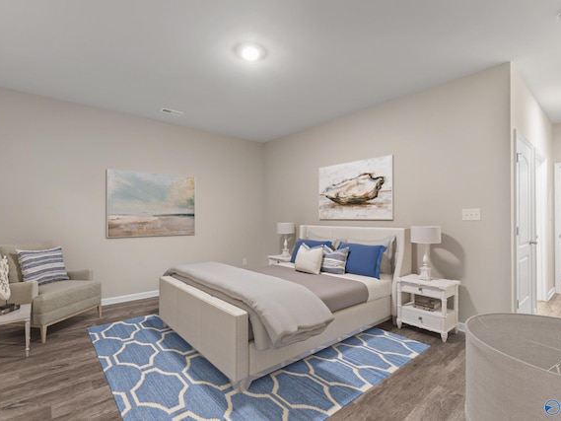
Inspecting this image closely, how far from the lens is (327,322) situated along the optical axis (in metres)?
2.42

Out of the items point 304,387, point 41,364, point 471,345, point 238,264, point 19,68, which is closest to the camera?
point 471,345

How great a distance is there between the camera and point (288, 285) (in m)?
2.58

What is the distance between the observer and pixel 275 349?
229cm

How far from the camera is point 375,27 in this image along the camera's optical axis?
2.38 metres

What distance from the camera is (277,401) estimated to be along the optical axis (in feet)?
6.69

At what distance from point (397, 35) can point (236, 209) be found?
154 inches

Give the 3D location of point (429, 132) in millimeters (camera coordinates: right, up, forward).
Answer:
(1738, 907, 3477)

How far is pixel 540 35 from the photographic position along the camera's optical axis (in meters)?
2.44

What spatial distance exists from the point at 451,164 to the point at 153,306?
13.6ft

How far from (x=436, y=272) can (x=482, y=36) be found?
2349 millimetres

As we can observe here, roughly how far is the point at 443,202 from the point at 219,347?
277 cm

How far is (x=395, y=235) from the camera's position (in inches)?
141

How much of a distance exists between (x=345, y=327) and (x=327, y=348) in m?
0.26

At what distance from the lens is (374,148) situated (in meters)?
4.04

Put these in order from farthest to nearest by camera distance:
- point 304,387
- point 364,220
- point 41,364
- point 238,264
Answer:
point 238,264 → point 364,220 → point 41,364 → point 304,387

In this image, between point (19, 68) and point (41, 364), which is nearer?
point (41, 364)

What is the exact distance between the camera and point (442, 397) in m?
2.05

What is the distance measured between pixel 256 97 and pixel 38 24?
210cm

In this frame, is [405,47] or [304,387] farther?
[405,47]

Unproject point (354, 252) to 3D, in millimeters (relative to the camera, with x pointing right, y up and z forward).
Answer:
(904, -517, 3659)

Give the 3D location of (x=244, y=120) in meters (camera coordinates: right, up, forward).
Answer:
(-0.56, 1.39, 4.71)
